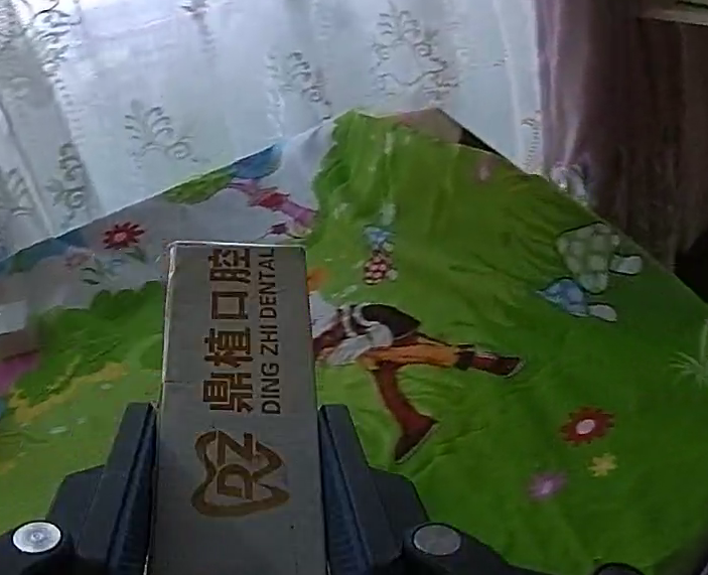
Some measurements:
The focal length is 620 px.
I want to know how far the point at <650, 553> is from the camera. Answer in cm. Answer in a sentence. Answer: From where the picture was taken, the point at <650, 553> is about 26.5 centimeters away.
Looking at this photo, what's the depth of the point at <334, 43>? Answer in cm. Answer in a sentence. Answer: Looking through the camera, the point at <334, 43> is about 82.3 centimeters away.
Say whether the narrow dental box near <239, 429> is located less than 8.6 centimeters from the camera that shot this. Write 1 for yes and 0 for no. Answer: 0
What depth does the camera see the point at <392, 238> at? Answer in cm. Answer in a sentence. Answer: The z-distance from the camera to the point at <392, 238> is 53.4 centimeters.
Range to the point at <678, 270>? Answer in cm. Answer in a sentence. Answer: In this image, the depth of the point at <678, 270> is roughly 133.8 centimeters.
Give me the range from the camera to the point at <424, 148>. Answer in cm. Answer in a sentence. Answer: The depth at the point at <424, 148> is 51.8 centimeters.
